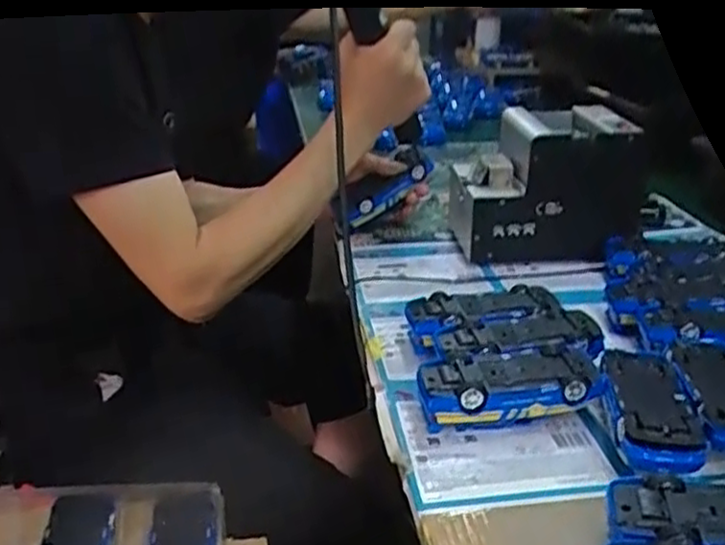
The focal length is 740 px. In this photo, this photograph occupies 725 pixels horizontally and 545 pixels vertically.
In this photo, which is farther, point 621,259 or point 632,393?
point 621,259

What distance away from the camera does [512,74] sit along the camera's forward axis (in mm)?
1788

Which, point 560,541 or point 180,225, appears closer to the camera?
point 560,541

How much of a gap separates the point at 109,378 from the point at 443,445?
43.6cm

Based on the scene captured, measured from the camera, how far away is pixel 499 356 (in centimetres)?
56.9

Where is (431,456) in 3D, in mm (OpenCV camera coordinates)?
(48, 129, 521)

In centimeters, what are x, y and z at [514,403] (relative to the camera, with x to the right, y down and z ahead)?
(10.8, 9.3, 52.8)

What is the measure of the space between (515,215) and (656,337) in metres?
0.247

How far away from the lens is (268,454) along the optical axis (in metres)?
0.899

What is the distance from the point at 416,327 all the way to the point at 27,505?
37.9 cm

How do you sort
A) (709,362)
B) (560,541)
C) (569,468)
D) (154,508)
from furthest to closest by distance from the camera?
(154,508) → (709,362) → (569,468) → (560,541)

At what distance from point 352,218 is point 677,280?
37.6cm

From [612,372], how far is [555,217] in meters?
0.306

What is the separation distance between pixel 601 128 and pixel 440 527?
519 millimetres

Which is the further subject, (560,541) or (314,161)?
(314,161)

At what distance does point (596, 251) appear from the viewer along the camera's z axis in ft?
2.727

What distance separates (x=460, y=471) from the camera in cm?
50.8

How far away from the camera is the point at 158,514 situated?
2.070ft

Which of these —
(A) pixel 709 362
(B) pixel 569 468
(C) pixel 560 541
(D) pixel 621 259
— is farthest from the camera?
(D) pixel 621 259

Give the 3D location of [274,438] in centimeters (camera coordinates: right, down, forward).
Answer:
(-10.7, 20.3, 90.3)

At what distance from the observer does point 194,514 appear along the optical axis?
0.627m

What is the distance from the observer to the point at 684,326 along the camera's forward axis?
619 mm

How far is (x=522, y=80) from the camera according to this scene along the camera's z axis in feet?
5.932
